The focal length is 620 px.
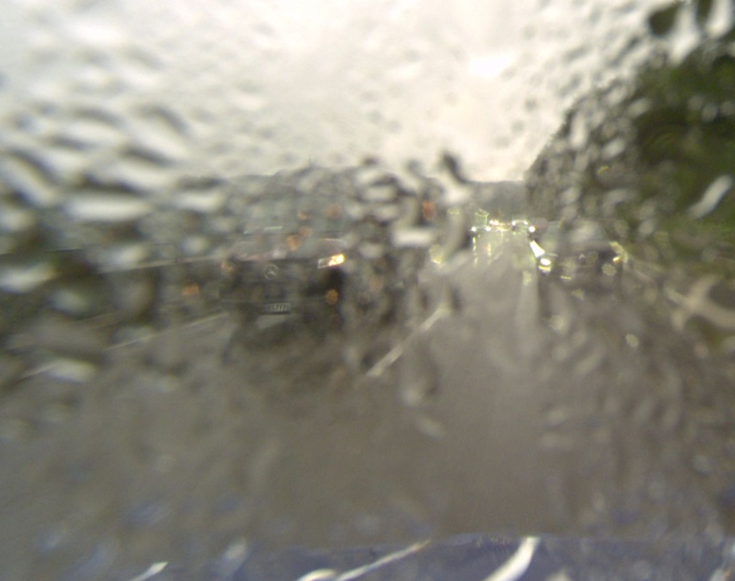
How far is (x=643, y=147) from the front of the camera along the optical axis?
56106 mm

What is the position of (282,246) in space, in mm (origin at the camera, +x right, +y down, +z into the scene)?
(-1100, -682, 9884)

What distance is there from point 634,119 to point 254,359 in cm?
6162

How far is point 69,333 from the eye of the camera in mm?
11074

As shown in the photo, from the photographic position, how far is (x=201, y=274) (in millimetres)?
14440

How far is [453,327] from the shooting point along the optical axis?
963cm

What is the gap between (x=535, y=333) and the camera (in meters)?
8.59

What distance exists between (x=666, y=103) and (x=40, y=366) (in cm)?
5883

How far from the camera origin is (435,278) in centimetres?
1773

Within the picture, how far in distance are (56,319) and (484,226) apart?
50.9m

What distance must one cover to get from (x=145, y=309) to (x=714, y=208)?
153 ft

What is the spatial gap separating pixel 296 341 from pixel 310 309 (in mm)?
475

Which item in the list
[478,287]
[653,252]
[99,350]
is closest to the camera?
[99,350]

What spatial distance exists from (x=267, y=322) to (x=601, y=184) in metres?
66.6

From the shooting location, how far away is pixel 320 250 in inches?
379

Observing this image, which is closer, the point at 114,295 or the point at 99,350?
the point at 99,350

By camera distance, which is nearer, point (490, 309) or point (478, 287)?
point (490, 309)

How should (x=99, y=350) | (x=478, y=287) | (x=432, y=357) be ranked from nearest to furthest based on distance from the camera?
(x=432, y=357), (x=99, y=350), (x=478, y=287)

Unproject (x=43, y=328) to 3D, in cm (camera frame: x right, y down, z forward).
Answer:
(-436, 46, 1062)

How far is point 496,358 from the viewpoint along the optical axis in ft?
24.1

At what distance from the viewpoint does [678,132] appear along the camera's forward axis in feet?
177

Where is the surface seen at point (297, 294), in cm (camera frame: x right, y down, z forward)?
(-83, 3, 934)

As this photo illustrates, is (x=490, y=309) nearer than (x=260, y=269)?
No
